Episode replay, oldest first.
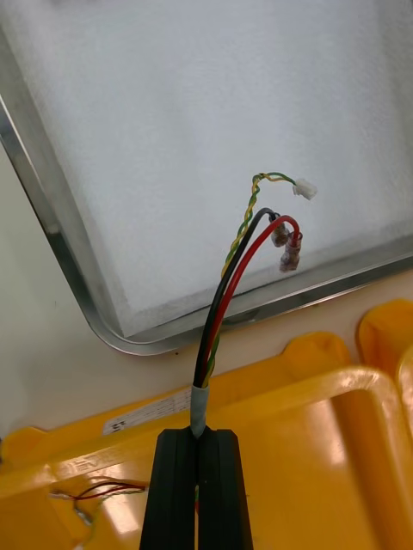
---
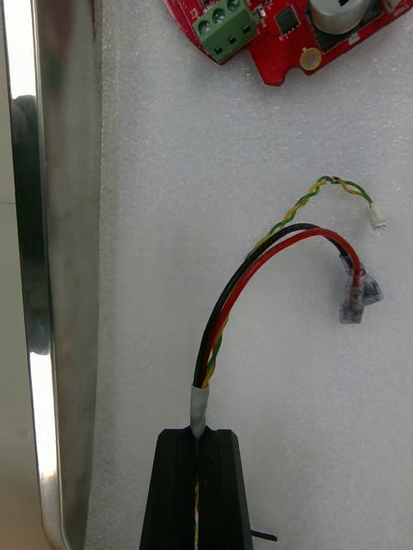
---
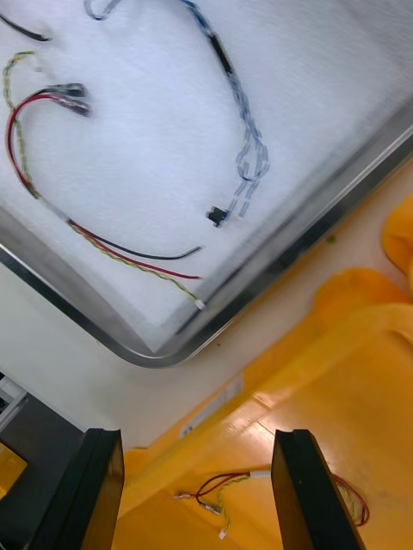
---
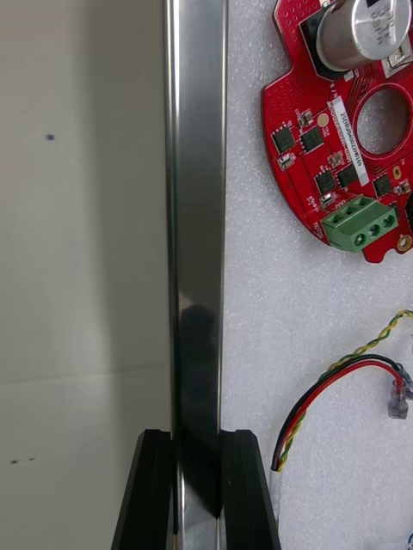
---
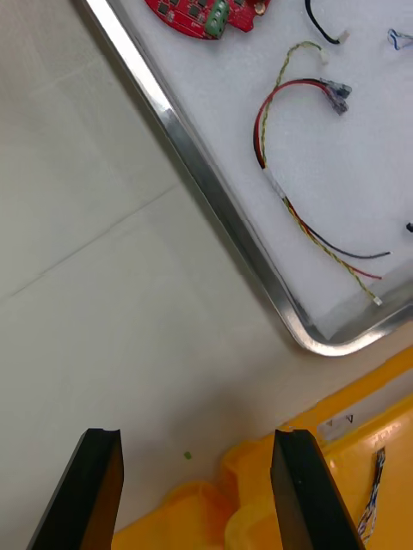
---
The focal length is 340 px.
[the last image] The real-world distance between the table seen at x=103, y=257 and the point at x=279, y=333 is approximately 14 cm.
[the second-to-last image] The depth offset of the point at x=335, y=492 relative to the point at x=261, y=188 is 7 cm.
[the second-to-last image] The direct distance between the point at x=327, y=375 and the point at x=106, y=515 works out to 12 cm.
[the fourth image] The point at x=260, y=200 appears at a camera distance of 12 cm.
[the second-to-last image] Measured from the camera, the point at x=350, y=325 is 15 cm away.
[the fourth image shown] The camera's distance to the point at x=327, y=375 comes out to 16 cm.
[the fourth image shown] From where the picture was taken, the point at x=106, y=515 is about 15 cm away.
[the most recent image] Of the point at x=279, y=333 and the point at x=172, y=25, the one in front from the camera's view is the point at x=172, y=25.
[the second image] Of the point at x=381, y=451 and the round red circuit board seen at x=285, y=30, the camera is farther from the point at x=381, y=451.
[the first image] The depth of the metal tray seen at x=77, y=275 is 21 cm.
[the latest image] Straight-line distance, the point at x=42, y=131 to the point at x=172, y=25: 10 cm.
